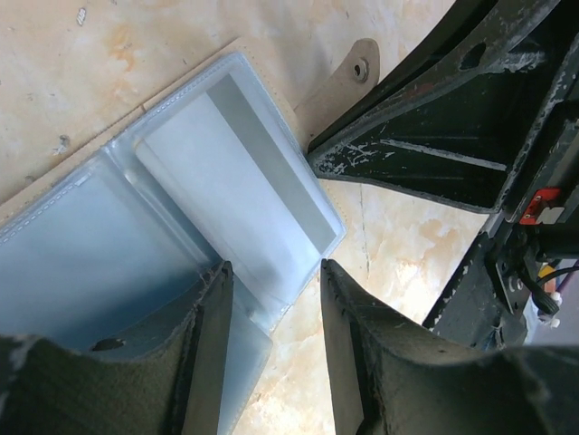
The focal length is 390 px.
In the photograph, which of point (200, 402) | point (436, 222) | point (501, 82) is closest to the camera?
point (200, 402)

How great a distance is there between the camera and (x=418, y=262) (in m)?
0.254

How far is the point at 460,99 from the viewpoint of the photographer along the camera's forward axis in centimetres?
14.2

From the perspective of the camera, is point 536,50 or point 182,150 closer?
point 536,50

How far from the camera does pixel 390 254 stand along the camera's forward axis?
0.232 metres

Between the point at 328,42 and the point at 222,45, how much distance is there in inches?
2.72

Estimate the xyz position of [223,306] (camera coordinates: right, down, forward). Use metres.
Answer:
(-0.020, 0.027, 0.118)

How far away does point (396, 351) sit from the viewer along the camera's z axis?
0.217 feet

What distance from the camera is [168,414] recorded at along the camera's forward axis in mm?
61

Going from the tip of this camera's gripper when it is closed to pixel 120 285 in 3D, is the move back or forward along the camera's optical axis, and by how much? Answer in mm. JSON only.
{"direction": "back", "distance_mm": 23}

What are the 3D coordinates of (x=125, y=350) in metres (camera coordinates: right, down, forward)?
(-0.028, 0.023, 0.066)

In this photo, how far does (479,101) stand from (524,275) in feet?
0.778

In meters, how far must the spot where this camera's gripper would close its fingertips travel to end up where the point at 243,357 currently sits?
0.039

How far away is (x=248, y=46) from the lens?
6.64 inches

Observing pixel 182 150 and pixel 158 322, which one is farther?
pixel 182 150

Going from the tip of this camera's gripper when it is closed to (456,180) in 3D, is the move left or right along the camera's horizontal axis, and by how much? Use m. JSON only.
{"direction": "right", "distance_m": 0.076}

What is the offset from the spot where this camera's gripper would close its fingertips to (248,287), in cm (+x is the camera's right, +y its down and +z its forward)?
(-1.1, 0.9, 1.0)

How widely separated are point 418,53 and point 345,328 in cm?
11.0

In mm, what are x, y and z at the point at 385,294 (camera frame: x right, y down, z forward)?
(55, 44, 228)

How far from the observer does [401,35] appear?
0.827ft

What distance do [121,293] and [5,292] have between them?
0.032m

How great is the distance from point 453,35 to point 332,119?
0.076 metres

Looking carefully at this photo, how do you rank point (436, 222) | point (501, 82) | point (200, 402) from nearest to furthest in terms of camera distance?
point (200, 402)
point (501, 82)
point (436, 222)

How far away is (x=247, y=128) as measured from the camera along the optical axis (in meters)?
0.161

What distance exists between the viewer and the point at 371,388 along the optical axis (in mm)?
68

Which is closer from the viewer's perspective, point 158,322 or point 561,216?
point 158,322

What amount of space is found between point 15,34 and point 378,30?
0.631 feet
